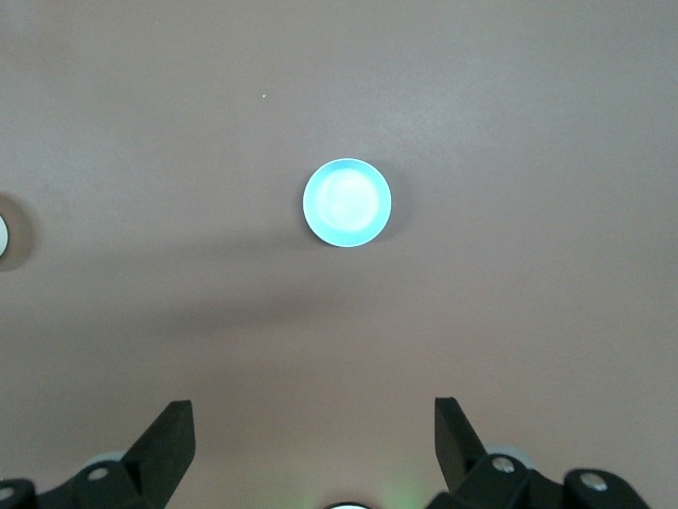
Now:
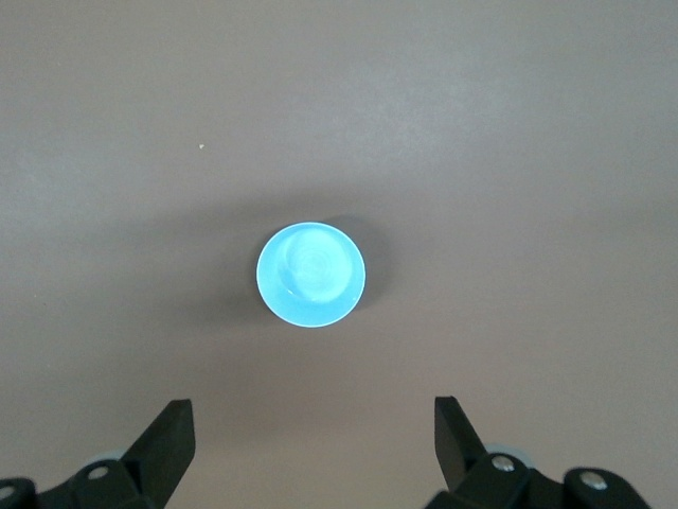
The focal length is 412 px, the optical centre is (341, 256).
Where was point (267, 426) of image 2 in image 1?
[298, 338]
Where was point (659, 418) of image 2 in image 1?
[628, 351]
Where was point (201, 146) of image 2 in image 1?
[264, 96]
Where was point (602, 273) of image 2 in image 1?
[584, 221]
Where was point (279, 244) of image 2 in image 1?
[322, 177]
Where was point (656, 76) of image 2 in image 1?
[633, 60]
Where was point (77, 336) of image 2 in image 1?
[147, 250]
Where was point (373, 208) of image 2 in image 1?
[399, 155]
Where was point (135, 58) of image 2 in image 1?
[218, 22]
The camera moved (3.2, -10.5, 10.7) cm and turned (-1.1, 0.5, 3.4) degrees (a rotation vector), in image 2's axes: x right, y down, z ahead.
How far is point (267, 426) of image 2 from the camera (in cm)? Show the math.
Match in image 1: (298, 338)
Lens distortion: small
With the camera's turn undone = (298, 338) rotated by (1.1, -0.5, -3.4) degrees = (299, 332)
Shift in y = 332 - 426 = -94 px
Pixels from centre = 332 - 256 = 76 px
Depth = (focal length * move down - pixels from centre * move ahead) / shift = (412 * (-10.5) - 76 * 10.7) / (-94) = (-4326 - 813.2) / (-94) = -5139.2 / (-94) = 54.7 cm
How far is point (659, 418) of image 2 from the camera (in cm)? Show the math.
Match in image 1: (628, 351)
Lens distortion: small
With the camera's turn undone = (628, 351) rotated by (1.1, -0.5, -3.4) degrees = (626, 325)
Shift in y = 325 - 418 = -93 px
Pixels from centre = 325 - 256 = 69 px
Depth = (focal length * move down - pixels from centre * move ahead) / shift = (412 * (-10.5) - 69 * 10.7) / (-93) = (-4326 - 738.3) / (-93) = -5064.3 / (-93) = 54.5 cm
